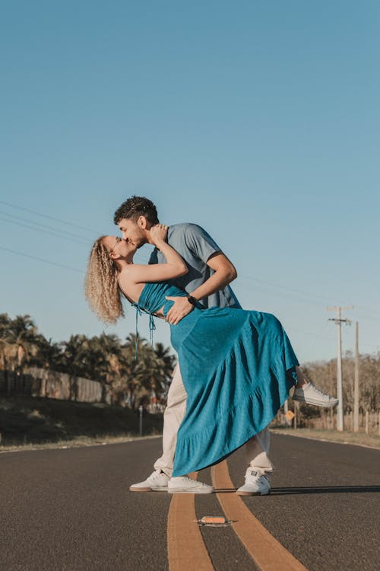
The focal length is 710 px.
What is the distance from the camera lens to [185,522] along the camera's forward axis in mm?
3879

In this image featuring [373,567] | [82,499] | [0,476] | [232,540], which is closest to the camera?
[373,567]

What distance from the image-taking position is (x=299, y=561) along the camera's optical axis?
290cm

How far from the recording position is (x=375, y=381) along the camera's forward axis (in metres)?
70.9

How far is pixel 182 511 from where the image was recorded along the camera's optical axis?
4297mm

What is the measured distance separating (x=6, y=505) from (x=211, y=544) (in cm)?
215

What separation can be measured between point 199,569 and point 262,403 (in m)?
2.21

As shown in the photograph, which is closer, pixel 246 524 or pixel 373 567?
pixel 373 567

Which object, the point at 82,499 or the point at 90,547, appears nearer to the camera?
the point at 90,547

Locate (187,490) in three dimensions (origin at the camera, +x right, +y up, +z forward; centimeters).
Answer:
(-2, -147, 512)

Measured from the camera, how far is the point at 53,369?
242 feet

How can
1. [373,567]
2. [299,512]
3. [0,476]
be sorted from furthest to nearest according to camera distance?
[0,476]
[299,512]
[373,567]

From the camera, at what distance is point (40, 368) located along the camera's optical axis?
6588 cm

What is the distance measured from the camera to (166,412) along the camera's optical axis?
18.0 feet

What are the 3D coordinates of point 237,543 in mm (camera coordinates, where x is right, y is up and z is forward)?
(220, -1190, 3301)

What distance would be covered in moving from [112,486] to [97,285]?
1896 millimetres

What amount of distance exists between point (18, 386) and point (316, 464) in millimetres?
52368

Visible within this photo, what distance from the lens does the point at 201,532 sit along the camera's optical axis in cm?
358

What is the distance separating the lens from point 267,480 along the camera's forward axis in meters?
5.32

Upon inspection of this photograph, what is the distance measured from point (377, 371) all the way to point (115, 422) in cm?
2639

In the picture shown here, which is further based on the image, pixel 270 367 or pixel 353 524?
pixel 270 367

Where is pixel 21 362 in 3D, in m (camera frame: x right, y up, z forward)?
(-15.85, -7.26, 67.19)

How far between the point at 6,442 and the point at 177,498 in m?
27.5
